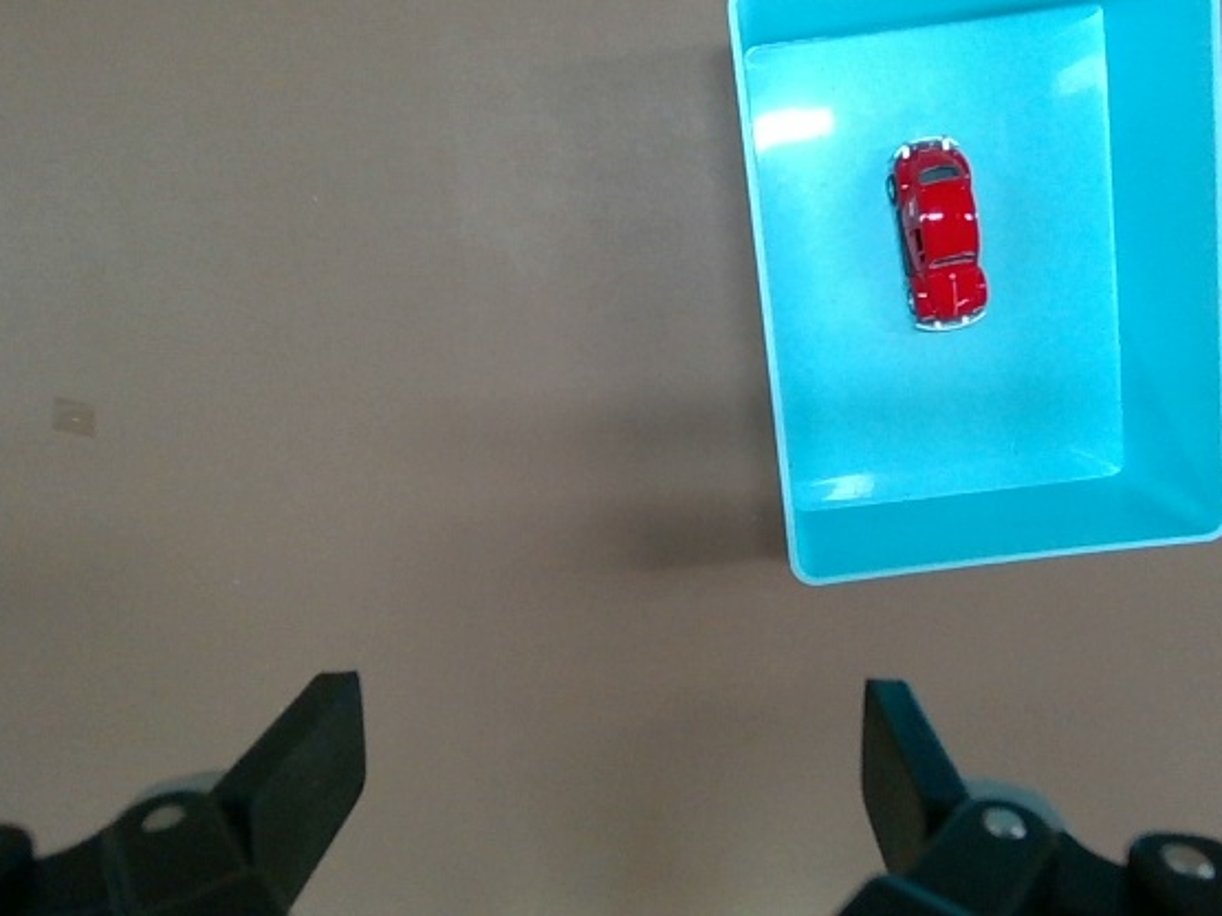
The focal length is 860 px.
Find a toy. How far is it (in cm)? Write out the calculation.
Pixel: (928, 183)
Edges: (922, 139), (951, 328)
Size in the image = √((951 − 922)² + (328 − 139)²) = 191 px
True size ≈ 11.6 cm
Distance = focal length × true size / size in the image = 860 × 11.6 / 191 = 52.2 cm
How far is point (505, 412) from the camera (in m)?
0.561
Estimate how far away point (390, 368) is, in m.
0.558
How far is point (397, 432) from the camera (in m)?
0.565
